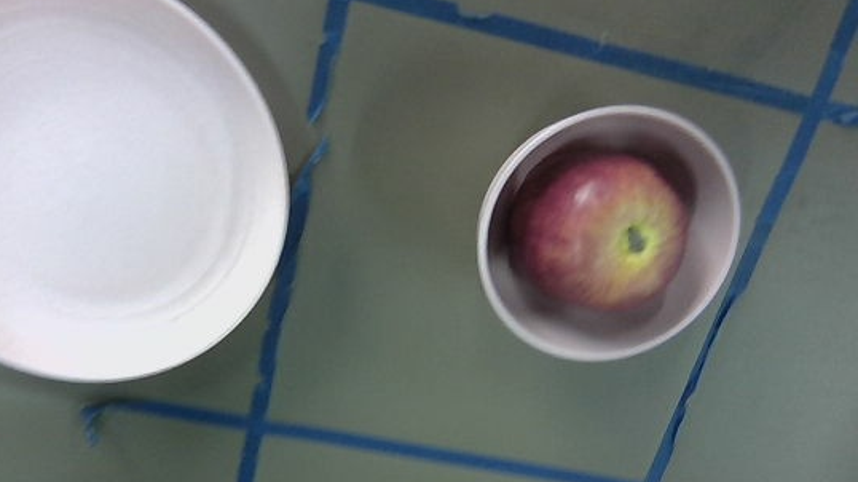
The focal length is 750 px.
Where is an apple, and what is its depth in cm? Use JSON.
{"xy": [600, 221], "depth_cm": 32.2}
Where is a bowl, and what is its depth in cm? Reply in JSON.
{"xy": [573, 332], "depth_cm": 36.1}
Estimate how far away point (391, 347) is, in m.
0.409
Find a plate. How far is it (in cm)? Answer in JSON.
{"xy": [66, 168], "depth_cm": 35.9}
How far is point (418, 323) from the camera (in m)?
0.405
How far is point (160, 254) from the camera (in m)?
0.377
